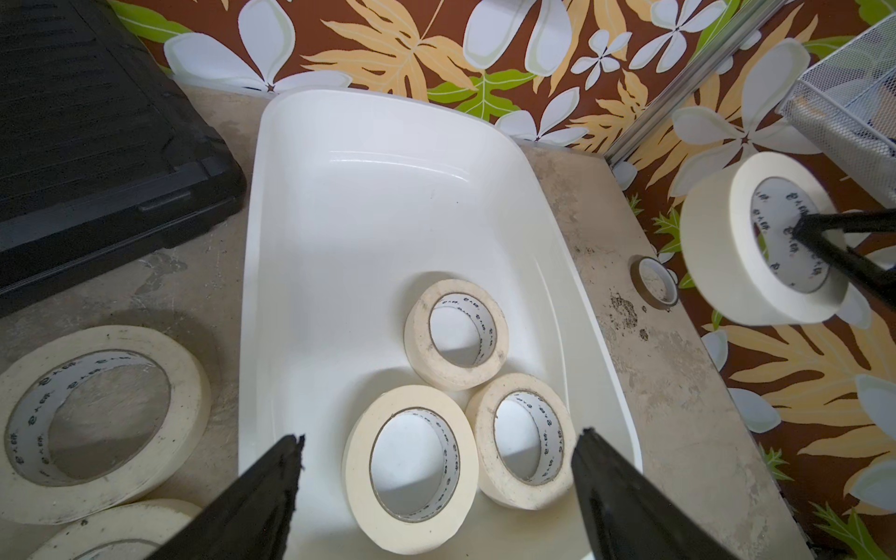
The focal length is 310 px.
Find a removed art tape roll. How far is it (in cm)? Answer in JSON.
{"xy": [754, 286], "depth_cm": 20.4}
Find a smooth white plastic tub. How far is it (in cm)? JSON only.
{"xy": [399, 199], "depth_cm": 43.3}
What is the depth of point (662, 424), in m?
0.43
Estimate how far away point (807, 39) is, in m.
0.48
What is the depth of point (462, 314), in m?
0.39
